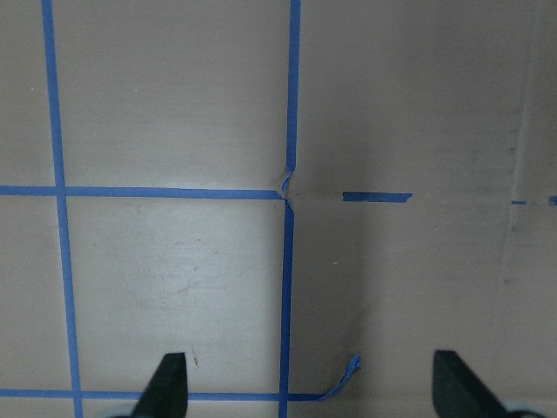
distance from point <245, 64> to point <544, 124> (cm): 31.6
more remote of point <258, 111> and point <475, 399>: point <258, 111>
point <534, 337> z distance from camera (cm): 46.7
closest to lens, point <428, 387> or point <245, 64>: point <245, 64>
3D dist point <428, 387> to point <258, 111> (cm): 37.6
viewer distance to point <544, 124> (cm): 42.0
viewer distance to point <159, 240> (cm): 43.6
